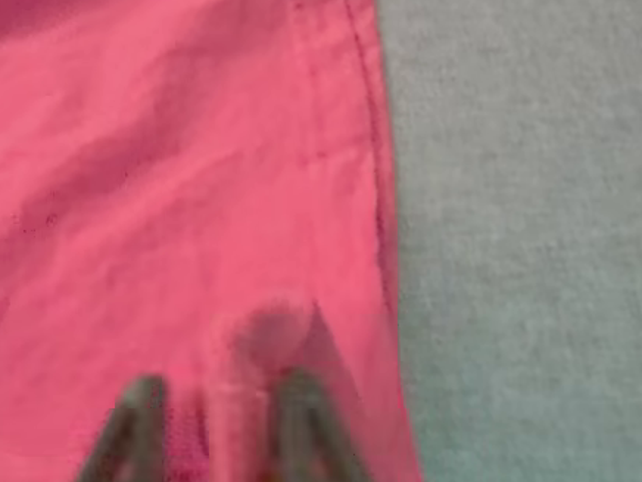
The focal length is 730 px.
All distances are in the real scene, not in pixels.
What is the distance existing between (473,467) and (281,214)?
7.0cm

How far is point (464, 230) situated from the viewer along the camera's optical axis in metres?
0.172

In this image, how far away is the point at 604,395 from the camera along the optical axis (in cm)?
14.9

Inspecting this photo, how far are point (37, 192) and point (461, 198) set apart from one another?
0.334 feet

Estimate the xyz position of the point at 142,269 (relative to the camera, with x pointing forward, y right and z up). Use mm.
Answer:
(166, -42, -6)

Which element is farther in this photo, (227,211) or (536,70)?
(536,70)

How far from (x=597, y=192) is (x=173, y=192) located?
97 mm

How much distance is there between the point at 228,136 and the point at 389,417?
86mm

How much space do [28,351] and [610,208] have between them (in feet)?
0.439

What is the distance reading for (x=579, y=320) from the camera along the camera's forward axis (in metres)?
0.158

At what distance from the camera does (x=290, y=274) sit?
0.160m

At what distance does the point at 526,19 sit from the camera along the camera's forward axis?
0.694 ft

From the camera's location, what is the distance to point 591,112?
18.9 cm

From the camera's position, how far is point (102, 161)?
181mm

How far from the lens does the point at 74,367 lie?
0.153 m

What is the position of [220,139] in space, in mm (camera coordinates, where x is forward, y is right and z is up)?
(188, -26, 26)

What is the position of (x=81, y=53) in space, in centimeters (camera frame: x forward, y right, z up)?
(20.7, -6.8, 5.3)

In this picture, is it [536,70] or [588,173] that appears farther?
[536,70]

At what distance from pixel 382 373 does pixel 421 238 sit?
0.128ft

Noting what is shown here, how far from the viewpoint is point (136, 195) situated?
7.05 inches
